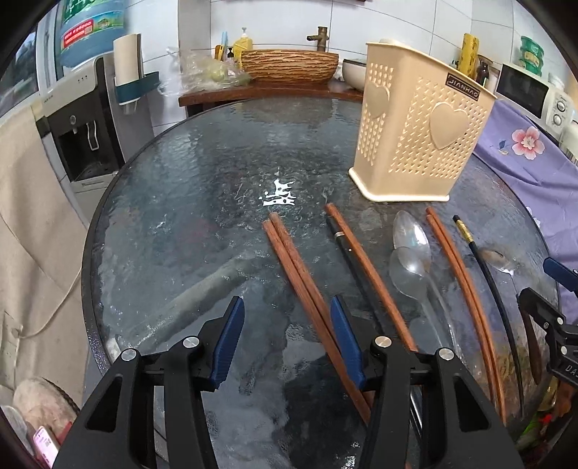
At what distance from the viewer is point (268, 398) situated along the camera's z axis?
3.94 inches

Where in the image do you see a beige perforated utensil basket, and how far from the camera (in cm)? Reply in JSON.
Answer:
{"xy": [415, 144], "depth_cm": 16.4}

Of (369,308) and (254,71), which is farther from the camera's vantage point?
(254,71)

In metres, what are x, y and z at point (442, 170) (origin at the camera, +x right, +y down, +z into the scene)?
(0.170, -0.080, 0.192)

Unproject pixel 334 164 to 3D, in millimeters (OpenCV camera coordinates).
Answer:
(57, -98, 260)

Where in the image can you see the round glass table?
(202, 188)

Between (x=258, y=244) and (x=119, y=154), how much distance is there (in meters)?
0.703

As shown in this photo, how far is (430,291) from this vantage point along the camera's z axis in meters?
0.142

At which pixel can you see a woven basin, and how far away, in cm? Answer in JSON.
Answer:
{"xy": [289, 65], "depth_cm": 56.0}

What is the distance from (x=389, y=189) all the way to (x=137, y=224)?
25.6 centimetres

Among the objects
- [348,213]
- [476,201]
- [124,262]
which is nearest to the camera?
[124,262]

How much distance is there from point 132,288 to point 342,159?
0.273m

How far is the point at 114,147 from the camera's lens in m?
0.493

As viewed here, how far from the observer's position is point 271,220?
0.184 m

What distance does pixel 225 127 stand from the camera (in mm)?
336

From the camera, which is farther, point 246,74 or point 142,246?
point 246,74

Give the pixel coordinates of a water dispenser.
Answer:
(87, 130)

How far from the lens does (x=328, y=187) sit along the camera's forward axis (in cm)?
22.5

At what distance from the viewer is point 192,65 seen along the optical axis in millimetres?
539

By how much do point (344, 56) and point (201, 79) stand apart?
0.736 m

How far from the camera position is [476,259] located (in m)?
0.168
